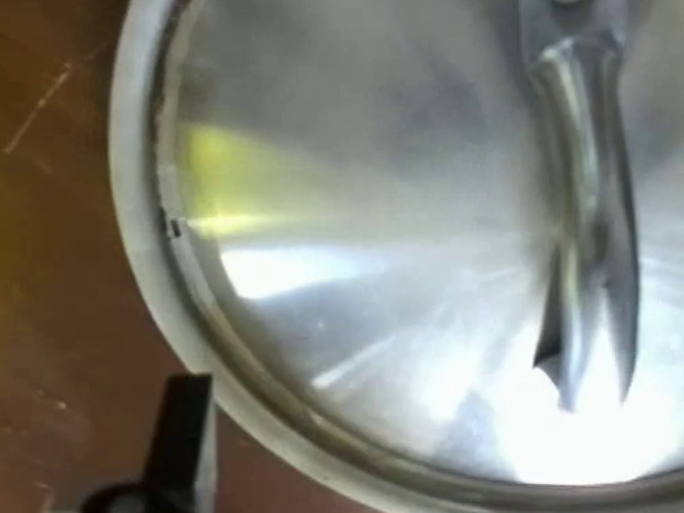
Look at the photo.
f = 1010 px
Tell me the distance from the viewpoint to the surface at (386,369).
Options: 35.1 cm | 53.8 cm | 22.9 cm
22.9 cm
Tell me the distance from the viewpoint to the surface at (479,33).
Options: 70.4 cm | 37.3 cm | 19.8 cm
19.8 cm
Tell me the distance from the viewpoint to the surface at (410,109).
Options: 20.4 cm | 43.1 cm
20.4 cm
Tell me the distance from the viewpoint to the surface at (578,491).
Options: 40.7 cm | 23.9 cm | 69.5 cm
23.9 cm
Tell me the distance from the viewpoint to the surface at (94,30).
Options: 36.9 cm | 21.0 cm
21.0 cm
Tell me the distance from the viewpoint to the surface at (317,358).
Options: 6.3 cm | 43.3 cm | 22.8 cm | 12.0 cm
22.8 cm
